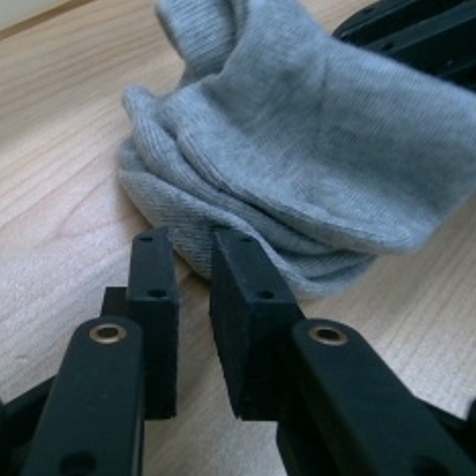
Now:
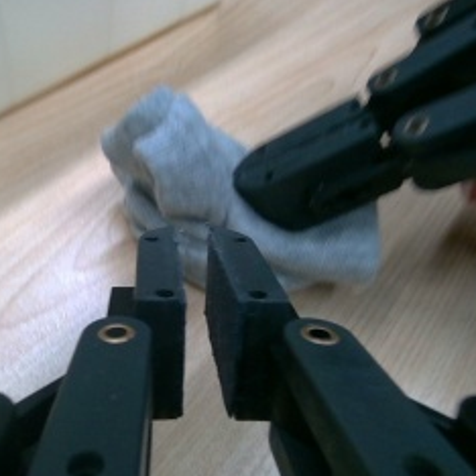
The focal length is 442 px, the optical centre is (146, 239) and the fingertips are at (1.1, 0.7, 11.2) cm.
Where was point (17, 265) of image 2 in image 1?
[80, 172]
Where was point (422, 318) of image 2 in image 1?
out of view
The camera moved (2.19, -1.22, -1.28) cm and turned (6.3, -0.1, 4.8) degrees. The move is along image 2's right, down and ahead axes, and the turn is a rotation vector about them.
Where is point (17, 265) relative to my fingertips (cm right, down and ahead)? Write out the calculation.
In image 1: (80, 172)
Lens distortion: small
Corrected for the turn = (80, 172) rotated by (-6.3, 0.1, -4.8) degrees = (78, 227)
Disparity in x = 78 - 17 = 61 px
Pixels from centre = 78 - 146 = -68 px
Depth = (focal length * move right - pixels from centre * move ahead) / disparity = (442 * 2.19 - (-68) * (-1.28)) / 61 = (967.98 - 87.04) / 61 = 880.94 / 61 = 14.4 cm
Right of the camera = (x - centre x) * depth / focal length = (17 - 146) * 14.4 / 442 = -4.2 cm
Down from the camera = (y - centre y) * depth / focal length = (265 - 239) * 14.4 / 442 = 0.8 cm
Offset = (right, down, depth) - fingertips = (-4.2, 0.8, 14.4) - (1.1, 0.7, 11.2) = (-5.3, 0.1, 3.2) cm
Between the fingers? no
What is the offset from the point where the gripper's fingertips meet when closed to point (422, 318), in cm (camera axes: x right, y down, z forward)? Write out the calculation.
In image 1: out of view, so can't triangulate
Estimated depth: about 14.3 cm
Right of the camera = (x - centre x) * depth / focal length = (422 - 146) * 14.3 / 442 = 8.9 cm
Down from the camera = (y - centre y) * depth / focal length = (318 - 239) * 14.3 / 442 = 2.6 cm
Offset = (right, down, depth) - fingertips = (8.9, 2.6, 14.3) - (1.1, 0.7, 11.2) = (7.8, 1.9, 3.1) cm
Between the fingers? no
